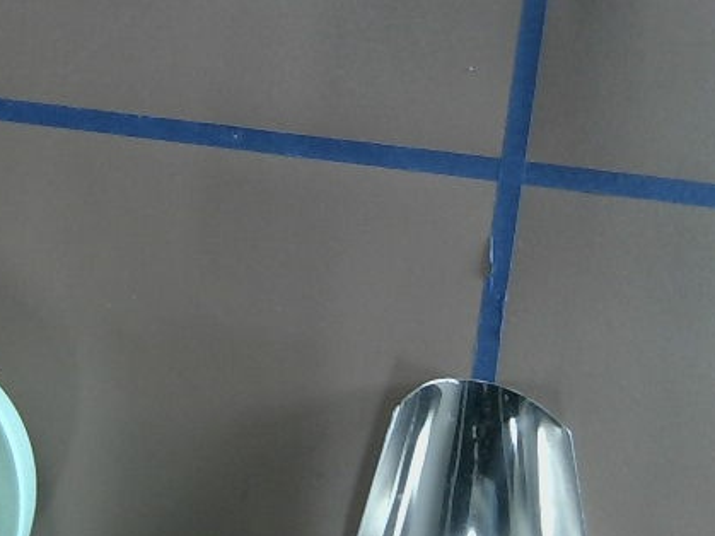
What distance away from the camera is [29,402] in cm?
33.7

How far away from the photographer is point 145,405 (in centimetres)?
33.7

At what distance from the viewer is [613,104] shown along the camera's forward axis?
0.341 metres

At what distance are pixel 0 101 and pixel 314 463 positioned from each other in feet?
0.691

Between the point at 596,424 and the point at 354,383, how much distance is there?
4.03 inches

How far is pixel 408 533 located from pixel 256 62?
0.675 feet

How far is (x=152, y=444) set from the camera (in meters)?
0.336

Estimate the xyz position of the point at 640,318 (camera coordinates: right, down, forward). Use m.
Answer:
(0.118, 0.021, 0.338)

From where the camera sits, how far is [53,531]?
335 mm

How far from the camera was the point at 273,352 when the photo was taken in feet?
1.107

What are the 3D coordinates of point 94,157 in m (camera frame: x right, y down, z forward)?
(-0.115, -0.048, 0.340)

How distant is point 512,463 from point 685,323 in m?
0.094

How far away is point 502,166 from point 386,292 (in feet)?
0.239

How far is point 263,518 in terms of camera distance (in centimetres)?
33.5

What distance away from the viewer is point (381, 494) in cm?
31.4

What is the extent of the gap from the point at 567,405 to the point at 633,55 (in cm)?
15.0

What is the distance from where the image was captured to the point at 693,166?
34.1 centimetres

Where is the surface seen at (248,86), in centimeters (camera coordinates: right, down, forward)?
(-4.8, -7.9, 34.1)
